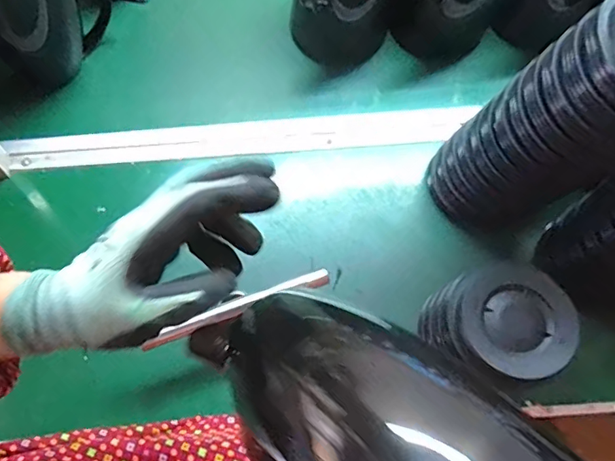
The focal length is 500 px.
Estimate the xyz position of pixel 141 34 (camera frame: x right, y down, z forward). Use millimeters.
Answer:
(-242, -276, 723)

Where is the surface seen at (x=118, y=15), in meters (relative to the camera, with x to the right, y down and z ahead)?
(-0.271, -0.300, 0.709)

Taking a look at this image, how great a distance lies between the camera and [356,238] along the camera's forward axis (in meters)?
0.614

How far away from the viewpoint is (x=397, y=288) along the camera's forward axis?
593 mm

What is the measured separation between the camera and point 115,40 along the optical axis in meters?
0.708

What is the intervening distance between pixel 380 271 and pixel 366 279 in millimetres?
20

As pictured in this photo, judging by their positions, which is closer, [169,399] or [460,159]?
[169,399]

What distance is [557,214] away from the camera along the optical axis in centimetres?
62.5

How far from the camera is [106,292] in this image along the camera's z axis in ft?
0.894

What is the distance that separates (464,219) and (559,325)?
0.181 meters

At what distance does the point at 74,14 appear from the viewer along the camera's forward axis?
600mm

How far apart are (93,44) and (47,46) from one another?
0.072m

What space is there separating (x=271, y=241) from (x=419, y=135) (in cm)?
24.2

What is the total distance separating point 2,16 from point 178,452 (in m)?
0.537

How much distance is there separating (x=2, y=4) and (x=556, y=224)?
0.680 meters

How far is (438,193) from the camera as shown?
0.650m

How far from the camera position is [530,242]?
644 millimetres

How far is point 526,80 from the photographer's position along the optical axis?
0.525 metres

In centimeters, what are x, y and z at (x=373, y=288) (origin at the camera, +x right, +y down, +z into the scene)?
(7.1, 6.9, 58.9)

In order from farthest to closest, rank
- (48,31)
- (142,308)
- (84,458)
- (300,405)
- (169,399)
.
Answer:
1. (48,31)
2. (169,399)
3. (84,458)
4. (300,405)
5. (142,308)

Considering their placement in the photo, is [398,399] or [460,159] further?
[460,159]

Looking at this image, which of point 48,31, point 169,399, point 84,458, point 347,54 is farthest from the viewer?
point 347,54

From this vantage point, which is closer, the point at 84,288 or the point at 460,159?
the point at 84,288
